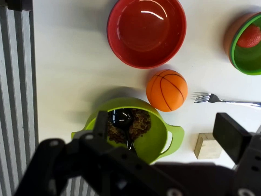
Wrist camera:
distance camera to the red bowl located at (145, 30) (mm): 401
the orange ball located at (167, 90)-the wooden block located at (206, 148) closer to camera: orange ball
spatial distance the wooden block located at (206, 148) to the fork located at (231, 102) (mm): 141
